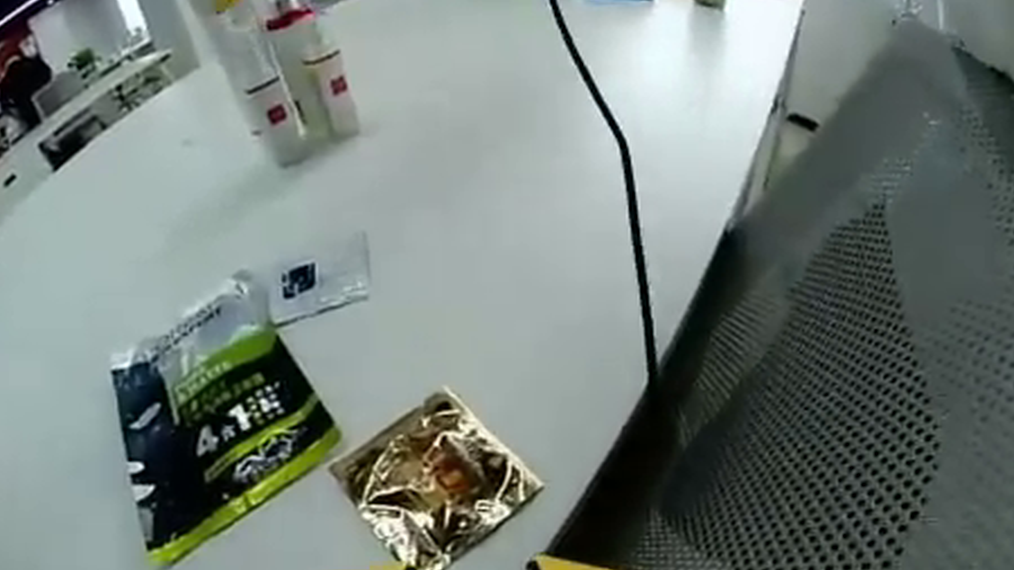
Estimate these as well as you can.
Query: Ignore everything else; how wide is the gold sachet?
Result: roughly 60 millimeters
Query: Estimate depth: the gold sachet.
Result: Somewhere near 182 millimeters.
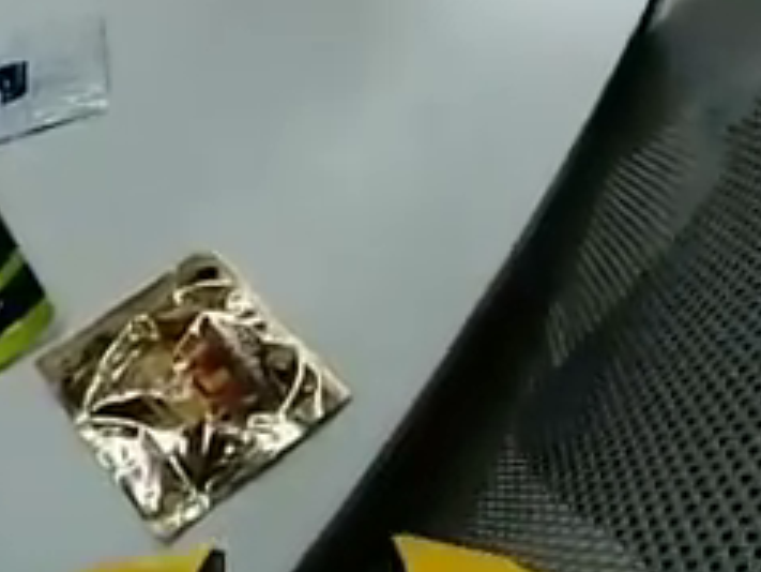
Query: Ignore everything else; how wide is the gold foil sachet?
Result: roughly 61 millimeters
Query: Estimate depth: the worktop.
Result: Somewhere near 256 millimeters.
